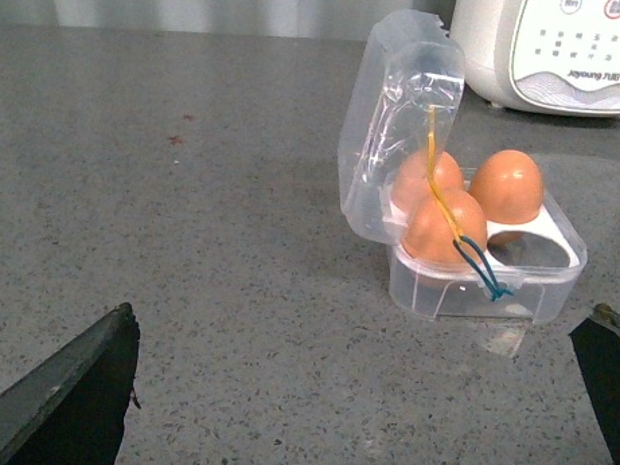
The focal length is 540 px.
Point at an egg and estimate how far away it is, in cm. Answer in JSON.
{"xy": [507, 182], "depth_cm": 29.1}
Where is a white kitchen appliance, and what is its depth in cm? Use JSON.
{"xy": [580, 11], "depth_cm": 44.9}
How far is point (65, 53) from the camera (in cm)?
65.3
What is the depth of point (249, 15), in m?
0.736
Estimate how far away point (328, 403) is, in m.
0.232
